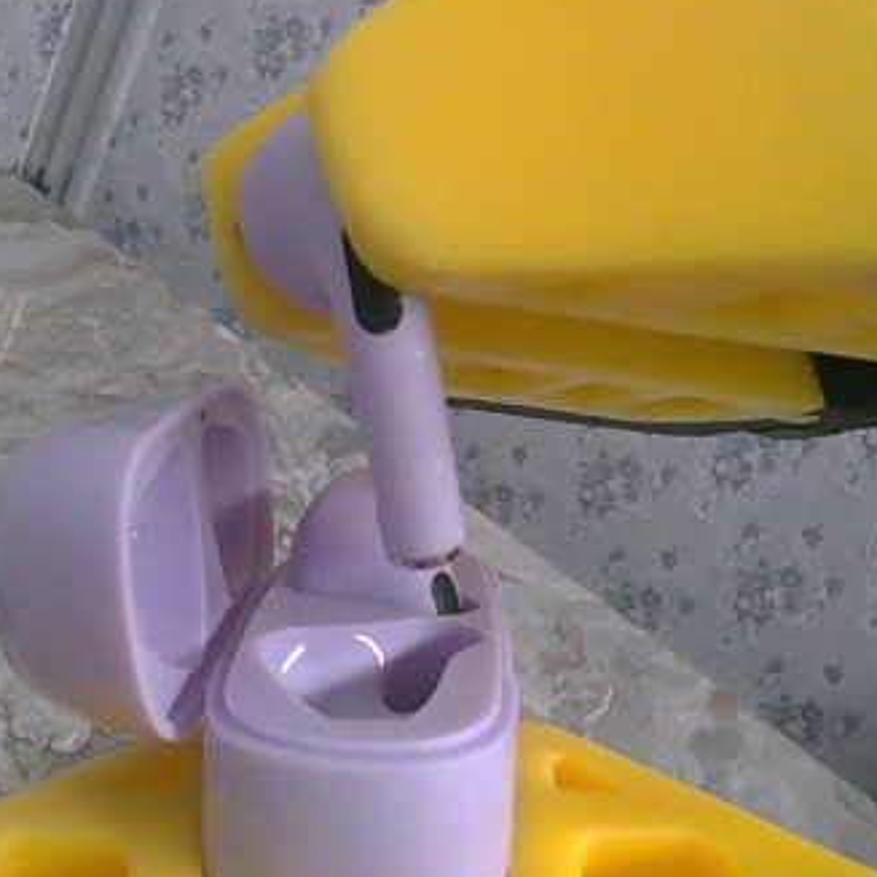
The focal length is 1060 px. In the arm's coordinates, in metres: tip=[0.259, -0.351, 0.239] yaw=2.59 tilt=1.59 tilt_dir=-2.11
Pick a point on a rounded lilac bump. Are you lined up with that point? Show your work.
Rounded lilac bump: at (336, 535)
Going straight down, the gripper lands at: (357, 791)
Gap right in the picture ≈ -0.012 m
Gap up in the picture ≈ 0.002 m
Picture right, in the arm's axes = (cos(yaw), sin(yaw)) = (cos(2.59), sin(2.59)) = (-0.852, 0.524)
Picture up, in the arm's axes = (-sin(yaw), cos(yaw)) = (-0.524, -0.852)
Move = gap right × picture right + gap up × picture up = -0.012 × (-0.852, 0.524) + 0.002 × (-0.524, -0.852) = (0.009, -0.008) m
Target = tip + move = (0.259, -0.351) + (0.009, -0.008) = (0.268, -0.359) m
Length of the move = √(0.009² + (-0.008)²) = 0.012 m
Lined up (within 0.02 m)? 0.012 < 0.02, so yes
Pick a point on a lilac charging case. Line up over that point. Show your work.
Lilac charging case: at (358, 824)
Going straight down, the gripper lands at: (357, 791)
Gap right in the picture ≈ -0.010 m
Gap up in the picture ≈ -0.025 m
Picture right, in the arm's axes = (cos(yaw), sin(yaw)) = (cos(2.59), sin(2.59)) = (-0.852, 0.524)
Picture up, in the arm's axes = (-sin(yaw), cos(yaw)) = (-0.524, -0.852)
Move = gap right × picture right + gap up × picture up = -0.010 × (-0.852, 0.524) + (-0.025) × (-0.524, -0.852) = (0.022, 0.016) m
Target = tip + move = (0.259, -0.351) + (0.022, 0.016) = (0.281, -0.335) m
Length of the move = √(0.022² + 0.016²) = 0.027 m
Already lined up (within 0.02 m)? 0.027 ≥ 0.02, so no
